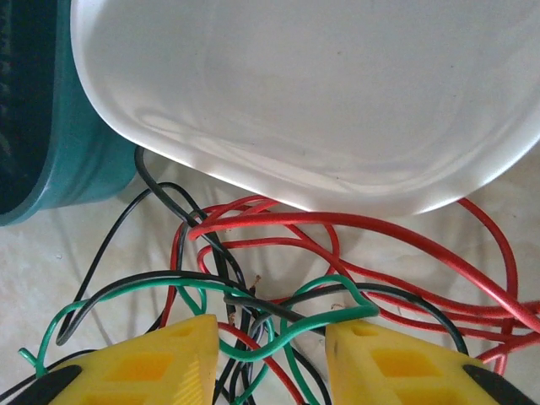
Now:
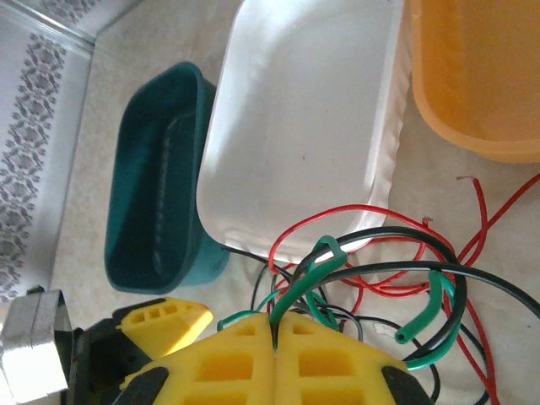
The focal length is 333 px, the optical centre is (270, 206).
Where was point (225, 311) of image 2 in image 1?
[130, 249]
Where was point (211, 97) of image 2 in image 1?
out of view
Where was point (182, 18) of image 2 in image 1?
out of view
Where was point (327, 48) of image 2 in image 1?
out of view
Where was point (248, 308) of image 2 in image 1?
[171, 249]
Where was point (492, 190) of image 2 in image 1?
out of view
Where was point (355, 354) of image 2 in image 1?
on the gripper
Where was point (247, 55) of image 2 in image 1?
out of view
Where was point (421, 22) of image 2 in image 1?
out of view
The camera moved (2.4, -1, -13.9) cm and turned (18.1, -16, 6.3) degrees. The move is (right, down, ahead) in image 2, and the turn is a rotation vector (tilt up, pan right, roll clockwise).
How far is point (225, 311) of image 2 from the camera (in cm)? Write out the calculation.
Match in image 1: (130, 249)
Lens distortion: small
With the camera's turn undone = (130, 249) rotated by (-18.1, 16, -6.3) degrees = (234, 368)
Disparity in y = 368 - 311 = 57 px
Pixels from centre = 368 - 206 = 162 px
Depth = (focal length * move down - pixels from centre * move ahead) / disparity = (333 * (-1) - 162 * (-13.9)) / 57 = (-333 - (-2251.8)) / 57 = 1918.8 / 57 = 33.7 cm
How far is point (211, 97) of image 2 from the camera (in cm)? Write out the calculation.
Match in image 1: out of view, so can't triangulate
Depth ≈ 34.3 cm
